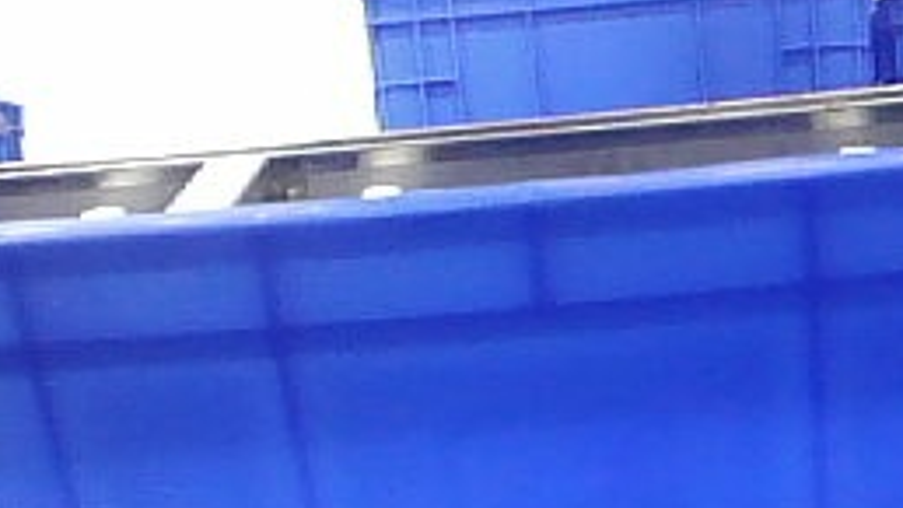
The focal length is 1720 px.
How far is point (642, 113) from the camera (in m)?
1.128
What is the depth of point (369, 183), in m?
1.114
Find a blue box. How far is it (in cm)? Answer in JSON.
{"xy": [726, 26], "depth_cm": 147.2}
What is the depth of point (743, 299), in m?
0.442
